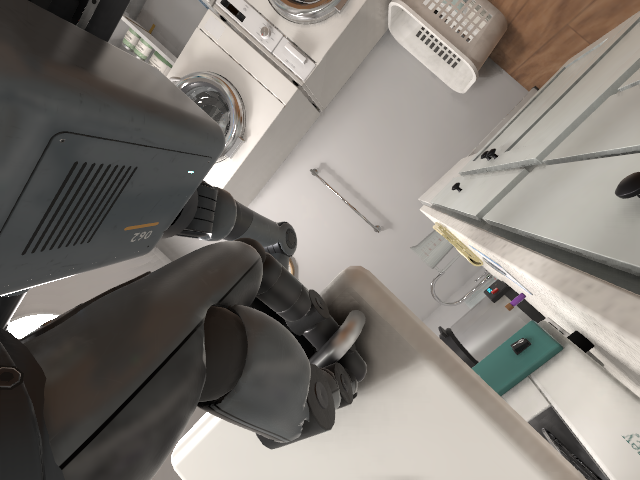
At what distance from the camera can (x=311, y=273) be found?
2.27 metres

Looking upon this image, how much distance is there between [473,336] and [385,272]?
1.18 meters

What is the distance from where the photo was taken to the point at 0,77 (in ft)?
0.62

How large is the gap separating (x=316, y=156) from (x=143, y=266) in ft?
4.71

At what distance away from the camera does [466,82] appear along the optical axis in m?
1.78

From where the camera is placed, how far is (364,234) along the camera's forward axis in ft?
7.07

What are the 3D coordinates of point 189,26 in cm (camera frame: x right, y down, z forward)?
(-89.0, -145.6, 215.6)

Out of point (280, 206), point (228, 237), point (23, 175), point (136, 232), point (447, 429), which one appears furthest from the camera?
point (280, 206)

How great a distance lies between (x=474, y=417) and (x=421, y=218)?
78.80 inches

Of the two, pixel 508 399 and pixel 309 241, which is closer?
pixel 508 399

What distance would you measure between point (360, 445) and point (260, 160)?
1.78 metres

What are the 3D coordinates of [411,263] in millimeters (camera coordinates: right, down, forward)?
(615, 158, 2124)

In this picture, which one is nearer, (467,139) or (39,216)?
(39,216)

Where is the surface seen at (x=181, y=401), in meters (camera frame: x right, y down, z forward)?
(-0.028, 0.033, 0.064)

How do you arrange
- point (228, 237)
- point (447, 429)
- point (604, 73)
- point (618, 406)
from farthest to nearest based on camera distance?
point (604, 73) > point (228, 237) > point (618, 406) > point (447, 429)

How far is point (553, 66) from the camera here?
1.52 meters

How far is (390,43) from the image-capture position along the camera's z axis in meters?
1.93

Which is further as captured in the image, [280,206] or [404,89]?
[280,206]

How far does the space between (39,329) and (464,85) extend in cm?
212.1

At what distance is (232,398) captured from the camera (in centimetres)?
8.2

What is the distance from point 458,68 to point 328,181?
1.00m

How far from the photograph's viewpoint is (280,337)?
0.09 metres

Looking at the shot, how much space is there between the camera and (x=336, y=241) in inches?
86.59
